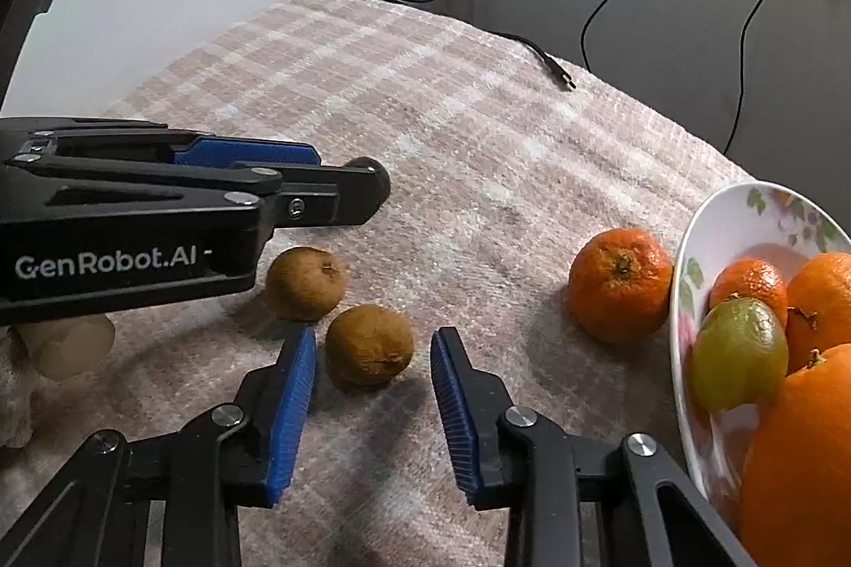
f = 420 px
1. Is this statement true or false: the tiny orange fruit @ (622, 273) is not to the left of the rough brown fruit @ (367, 343)? Format: JSON
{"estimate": "true"}
2. Scanning sideways across the image, starting from which edge, right or left, would the floral plate @ (720, 227) turn up sooner? Format: JSON
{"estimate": "right"}
3. If the rough brown fruit @ (367, 343) and the tiny orange fruit @ (622, 273) were both pushed rightward across the camera's view, which of the tiny orange fruit @ (622, 273) or the rough brown fruit @ (367, 343) would be in the lead? Format: JSON
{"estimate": "the tiny orange fruit"}
